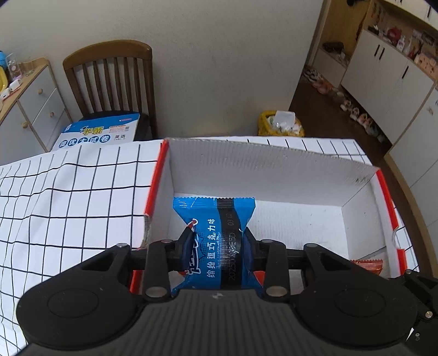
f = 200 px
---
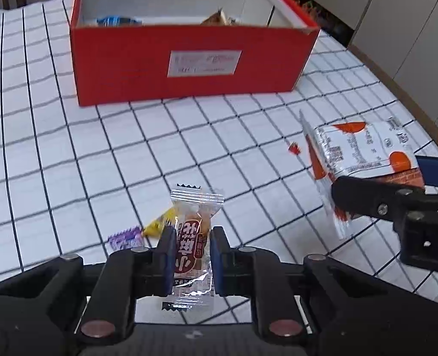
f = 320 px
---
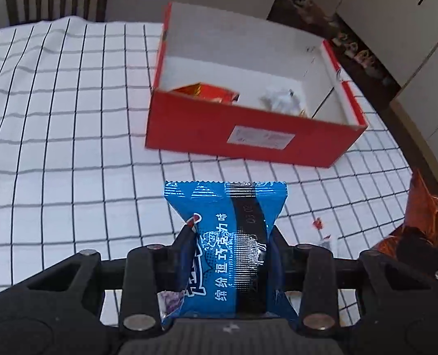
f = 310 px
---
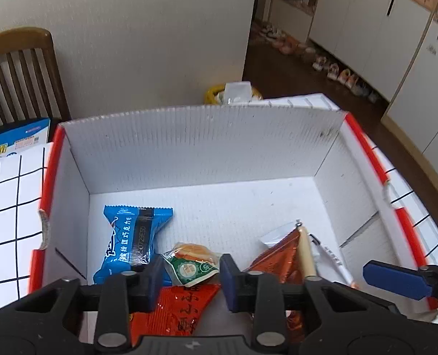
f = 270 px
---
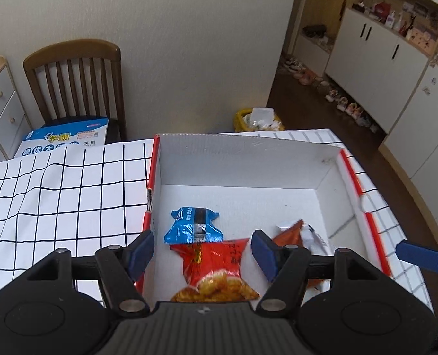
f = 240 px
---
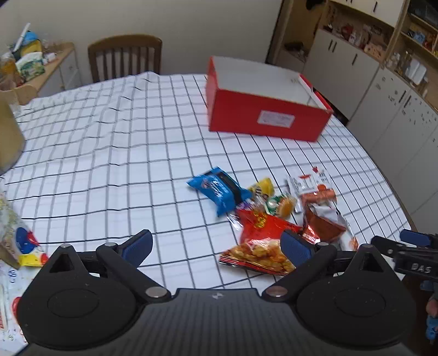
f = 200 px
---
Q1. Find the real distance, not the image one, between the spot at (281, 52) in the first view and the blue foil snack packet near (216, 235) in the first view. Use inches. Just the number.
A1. 39.9

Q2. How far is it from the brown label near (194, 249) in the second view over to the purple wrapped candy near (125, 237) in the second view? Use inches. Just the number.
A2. 5.0

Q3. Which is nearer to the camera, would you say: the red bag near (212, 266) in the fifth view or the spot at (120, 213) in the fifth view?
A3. red bag near (212, 266) in the fifth view

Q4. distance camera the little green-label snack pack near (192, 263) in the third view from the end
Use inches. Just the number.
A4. 7.8

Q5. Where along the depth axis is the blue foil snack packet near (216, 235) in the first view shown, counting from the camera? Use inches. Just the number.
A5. 5.2

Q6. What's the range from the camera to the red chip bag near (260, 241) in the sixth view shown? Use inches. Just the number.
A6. 9.4

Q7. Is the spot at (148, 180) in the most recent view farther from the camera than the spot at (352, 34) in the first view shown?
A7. No

